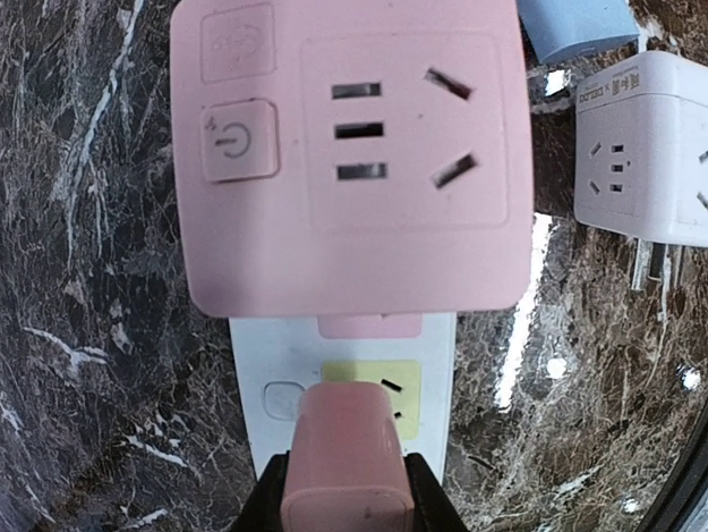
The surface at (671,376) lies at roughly 15.3cm from the camera.
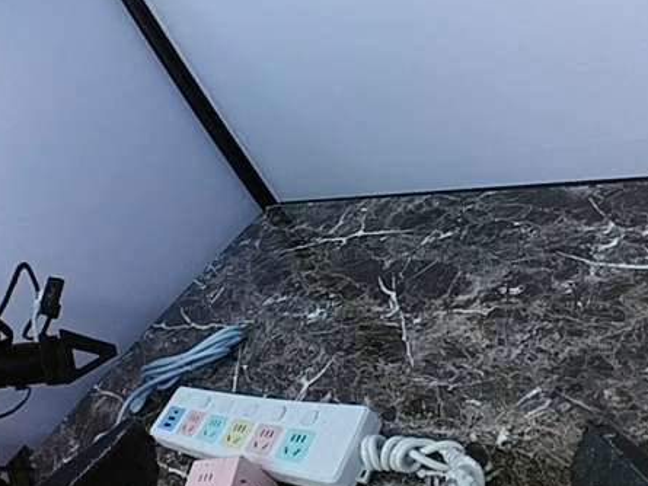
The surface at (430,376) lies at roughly 44.7cm from the camera.
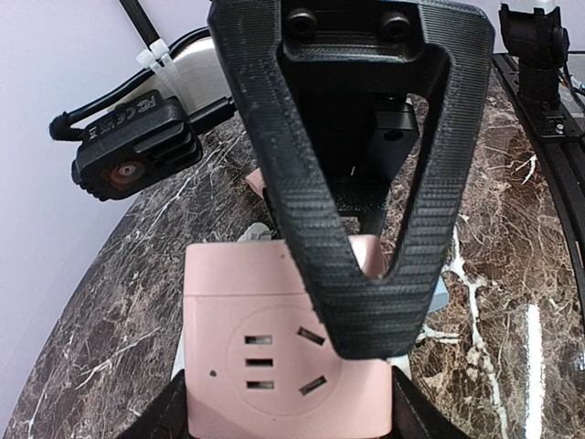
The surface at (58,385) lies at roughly 33.2cm from the camera.
